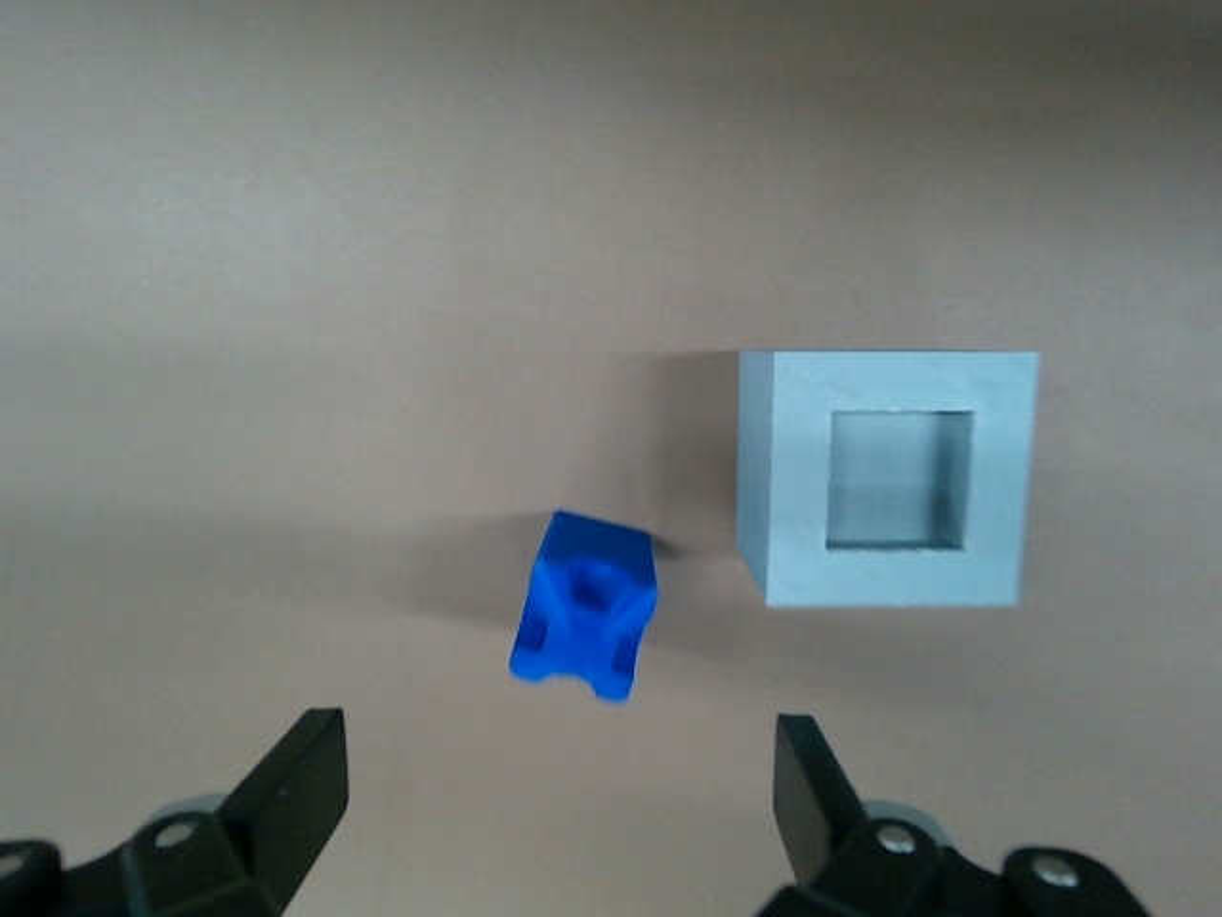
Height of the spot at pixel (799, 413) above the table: 7.9 centimeters.
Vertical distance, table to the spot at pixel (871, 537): 6.6 centimeters.
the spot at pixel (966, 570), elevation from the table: 7.7 centimeters.
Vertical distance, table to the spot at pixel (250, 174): 0.0 centimeters.
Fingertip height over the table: 18.5 centimeters.
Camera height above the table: 33.0 centimeters.
